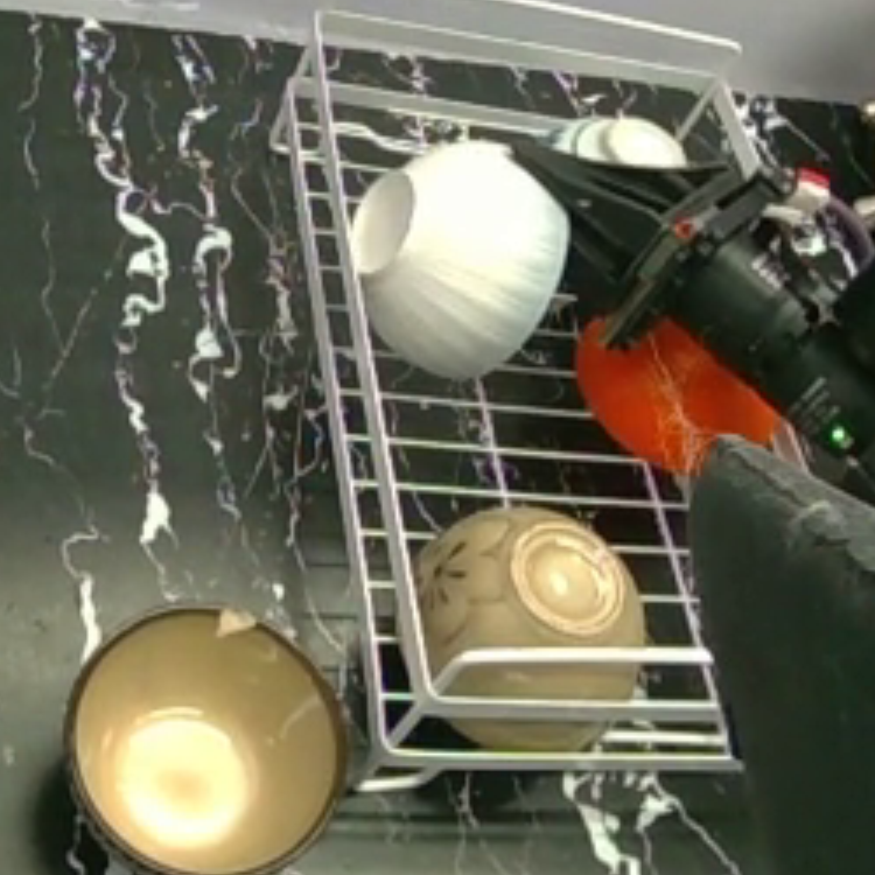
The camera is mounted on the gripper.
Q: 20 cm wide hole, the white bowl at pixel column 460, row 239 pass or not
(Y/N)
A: Y
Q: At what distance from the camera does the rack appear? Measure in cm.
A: 93.2 cm
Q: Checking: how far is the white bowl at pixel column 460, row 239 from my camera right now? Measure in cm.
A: 62.2 cm
